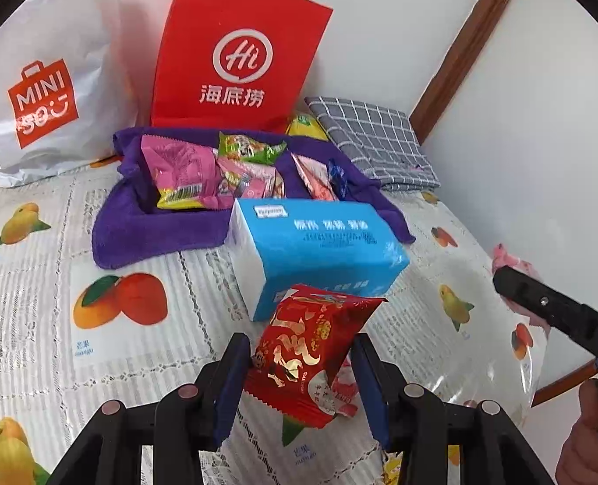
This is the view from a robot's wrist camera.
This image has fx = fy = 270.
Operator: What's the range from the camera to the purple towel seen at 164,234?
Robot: approx. 212 mm
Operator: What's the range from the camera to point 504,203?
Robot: approx. 567 mm
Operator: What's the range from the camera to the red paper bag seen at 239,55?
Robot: approx. 302 mm
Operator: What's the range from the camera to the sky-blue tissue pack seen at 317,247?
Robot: approx. 208 mm
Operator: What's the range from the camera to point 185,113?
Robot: approx. 336 mm
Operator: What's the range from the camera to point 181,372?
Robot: approx. 159 mm
